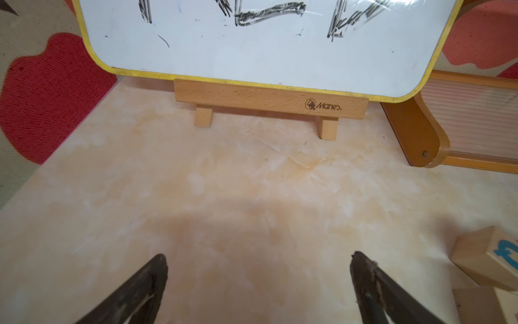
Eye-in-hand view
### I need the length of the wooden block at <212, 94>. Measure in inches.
About 7.5 inches.

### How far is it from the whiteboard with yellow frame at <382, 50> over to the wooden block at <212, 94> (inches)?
About 6.8 inches.

